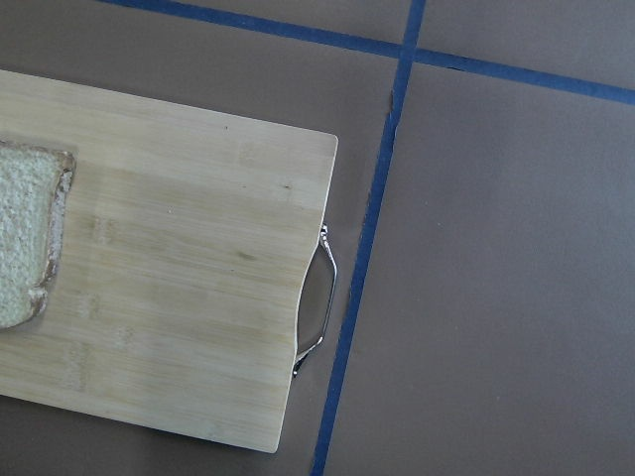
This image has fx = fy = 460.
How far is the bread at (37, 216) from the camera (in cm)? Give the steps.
Actual size: about 12.2 cm
Opposite edges: (37, 148), (37, 313)
Size in pixels = 313 - 148 = 165 px
Depth = focal length * actual size / size in pixels = 460 * 12.2 / 165 = 34.0 cm
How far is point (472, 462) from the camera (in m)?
0.35
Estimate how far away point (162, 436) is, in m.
0.35
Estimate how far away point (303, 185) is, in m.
0.34
